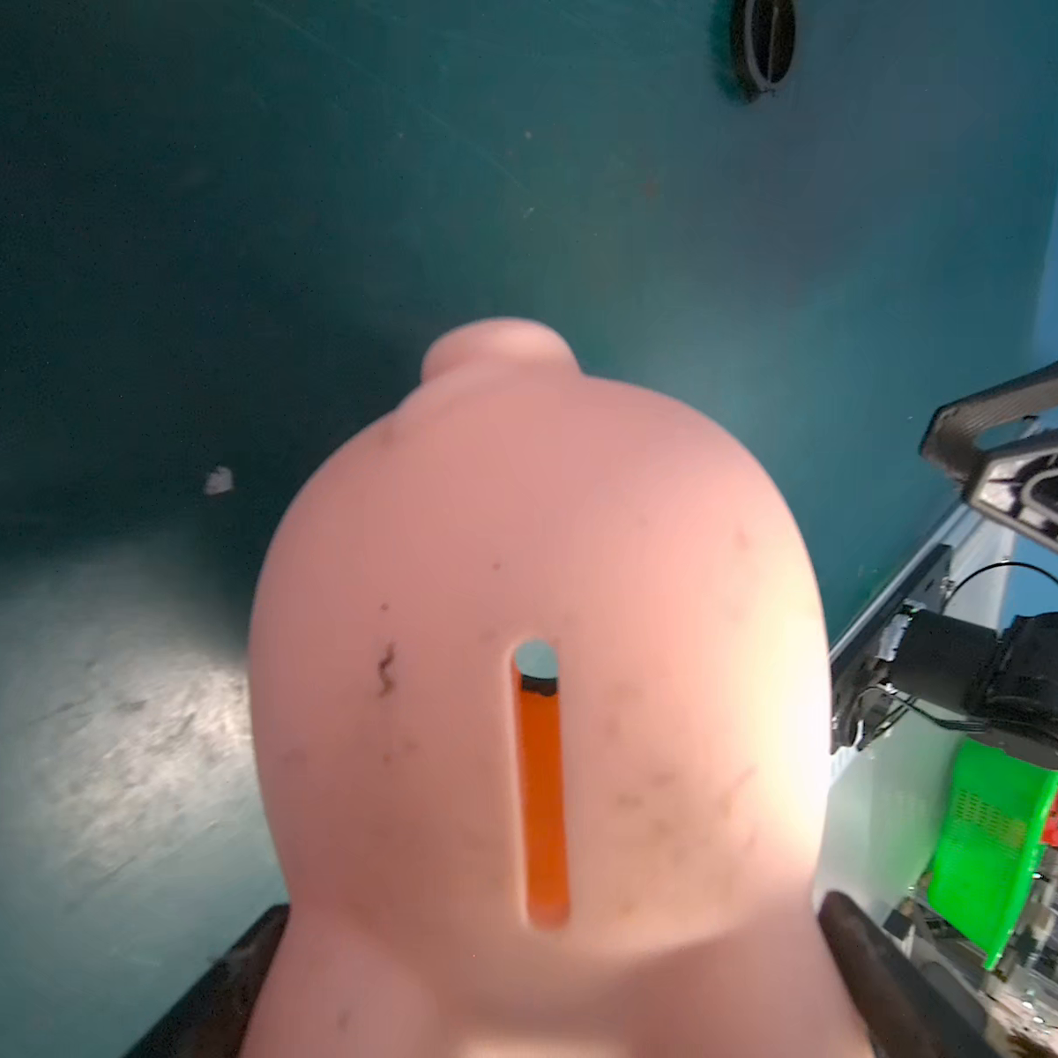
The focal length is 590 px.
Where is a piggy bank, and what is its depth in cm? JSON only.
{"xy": [553, 534], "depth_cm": 7.2}
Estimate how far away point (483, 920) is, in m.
0.07
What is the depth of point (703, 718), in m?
0.07
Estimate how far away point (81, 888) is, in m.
0.15
